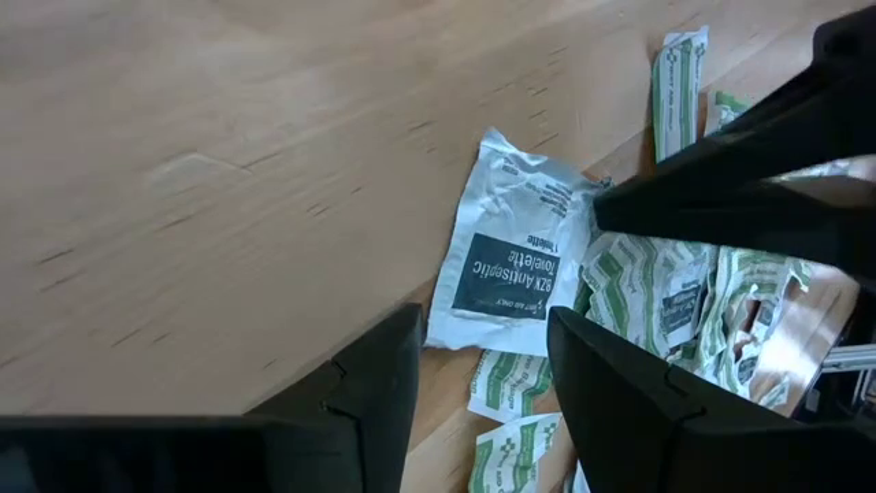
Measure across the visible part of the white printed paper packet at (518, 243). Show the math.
Physical span ~ 5.3 cm
Edge pixels: (489, 348), (543, 157)
Span in pixels = sqrt((543 - 489)**2 + (348 - 157)**2) = 198 px
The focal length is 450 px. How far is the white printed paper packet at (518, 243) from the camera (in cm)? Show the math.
Distance = focal length * physical span / span in pixels = 450 * 5.3 / 198 = 12.0 cm
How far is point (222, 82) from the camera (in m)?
0.067
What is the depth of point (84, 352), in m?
0.068
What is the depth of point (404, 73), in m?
0.086
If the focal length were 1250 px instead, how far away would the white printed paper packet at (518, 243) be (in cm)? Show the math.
Distance = focal length * physical span / span in pixels = 1250 * 5.3 / 198 = 33.5 cm
